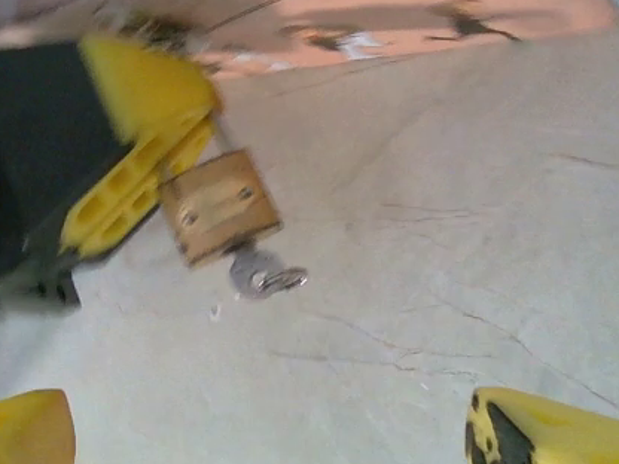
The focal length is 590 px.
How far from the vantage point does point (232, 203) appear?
165 mm

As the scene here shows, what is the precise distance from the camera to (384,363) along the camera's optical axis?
7.54 inches

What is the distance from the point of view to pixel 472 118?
17.9 cm

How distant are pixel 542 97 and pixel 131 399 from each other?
21.5cm

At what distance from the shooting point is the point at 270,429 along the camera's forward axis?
21.8 centimetres

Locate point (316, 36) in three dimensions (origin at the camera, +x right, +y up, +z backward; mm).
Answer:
(2, 61, -179)

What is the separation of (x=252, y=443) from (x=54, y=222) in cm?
12.1

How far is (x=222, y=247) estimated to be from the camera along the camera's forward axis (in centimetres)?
16.2

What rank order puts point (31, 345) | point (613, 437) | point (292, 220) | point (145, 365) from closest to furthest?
point (613, 437) < point (292, 220) < point (145, 365) < point (31, 345)

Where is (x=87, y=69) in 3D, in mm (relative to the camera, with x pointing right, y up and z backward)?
(-60, 44, -152)

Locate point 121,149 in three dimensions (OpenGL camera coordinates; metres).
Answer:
(-0.049, 0.021, -0.147)

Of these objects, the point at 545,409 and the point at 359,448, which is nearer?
the point at 545,409

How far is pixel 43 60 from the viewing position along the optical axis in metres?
0.152

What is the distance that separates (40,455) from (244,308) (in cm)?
14.9

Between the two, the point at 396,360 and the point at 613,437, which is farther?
the point at 396,360

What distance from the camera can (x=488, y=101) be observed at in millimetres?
176

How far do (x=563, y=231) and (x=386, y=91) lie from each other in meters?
0.073

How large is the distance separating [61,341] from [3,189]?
19.0cm

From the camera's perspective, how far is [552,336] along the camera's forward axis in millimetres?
161

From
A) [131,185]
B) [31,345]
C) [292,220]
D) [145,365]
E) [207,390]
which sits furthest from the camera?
[31,345]

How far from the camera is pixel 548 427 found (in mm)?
80

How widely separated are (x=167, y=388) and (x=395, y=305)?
0.120 m
